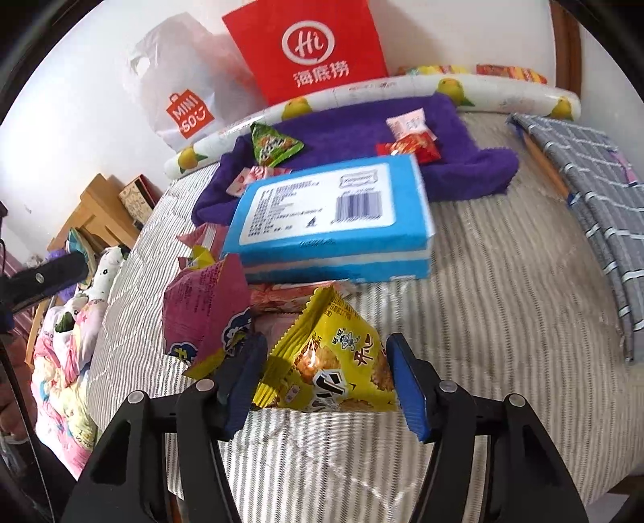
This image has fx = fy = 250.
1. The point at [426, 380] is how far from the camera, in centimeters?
7.7 centimeters
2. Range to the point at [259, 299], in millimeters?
188 millimeters
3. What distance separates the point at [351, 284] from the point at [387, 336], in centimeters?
4.7 centimeters
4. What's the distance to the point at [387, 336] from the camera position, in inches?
6.6 inches
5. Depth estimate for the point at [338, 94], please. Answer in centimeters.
30.8 centimeters
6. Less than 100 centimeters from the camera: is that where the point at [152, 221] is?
yes
